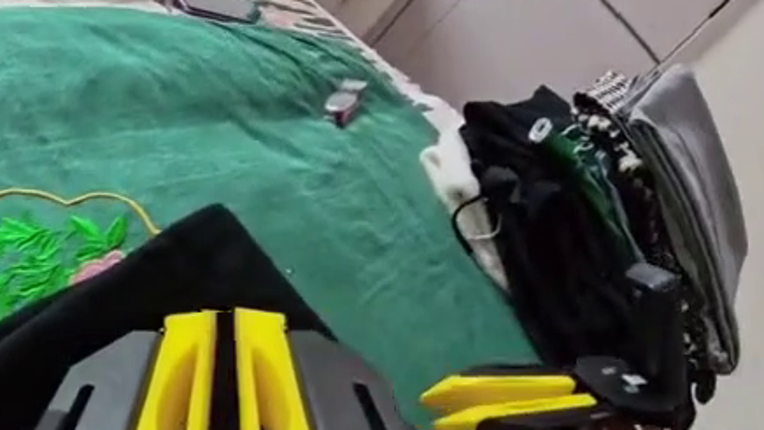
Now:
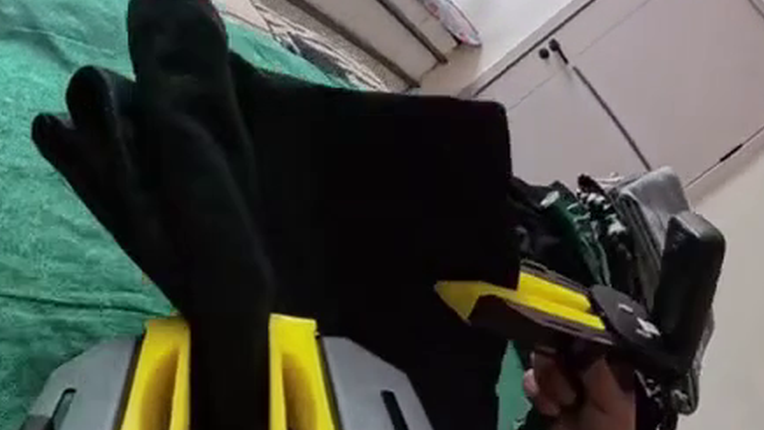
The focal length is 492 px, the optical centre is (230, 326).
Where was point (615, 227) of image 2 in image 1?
[628, 160]
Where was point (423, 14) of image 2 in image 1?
out of view
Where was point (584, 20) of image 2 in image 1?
out of view
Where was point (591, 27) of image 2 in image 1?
out of view
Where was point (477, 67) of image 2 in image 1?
out of view
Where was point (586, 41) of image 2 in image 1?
out of view
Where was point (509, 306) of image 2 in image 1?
moved
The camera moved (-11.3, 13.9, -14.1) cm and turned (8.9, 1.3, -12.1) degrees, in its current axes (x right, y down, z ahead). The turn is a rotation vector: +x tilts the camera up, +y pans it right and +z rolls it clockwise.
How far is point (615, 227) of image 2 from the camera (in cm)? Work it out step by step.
Match in image 1: (628, 160)
Lens distortion: too large to triangulate
Depth by eye ≈ 64.2 cm
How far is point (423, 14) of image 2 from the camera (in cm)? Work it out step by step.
Match in image 1: out of view, so can't triangulate
Depth by eye ≈ 187.5 cm
